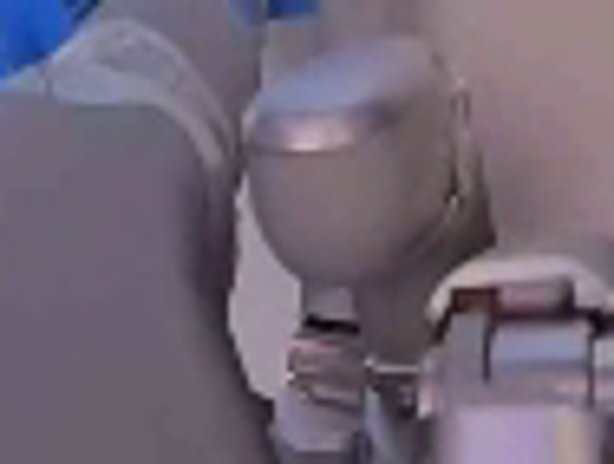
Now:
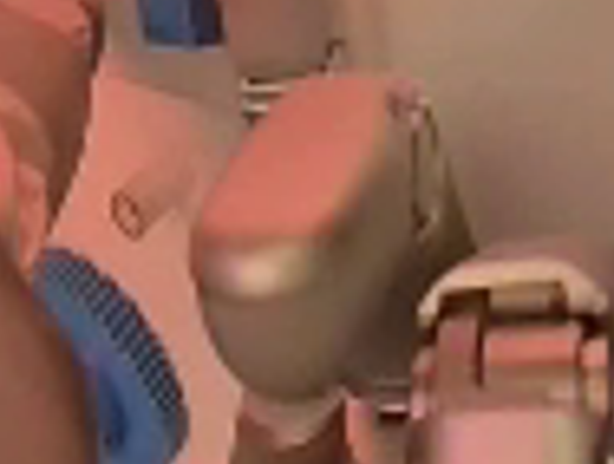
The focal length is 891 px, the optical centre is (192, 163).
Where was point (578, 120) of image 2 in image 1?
out of view
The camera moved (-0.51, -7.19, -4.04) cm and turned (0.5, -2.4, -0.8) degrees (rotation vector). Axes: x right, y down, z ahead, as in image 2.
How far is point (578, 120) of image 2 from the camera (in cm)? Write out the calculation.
Same point in image 1: out of view, so can't triangulate
Depth: about 13.2 cm
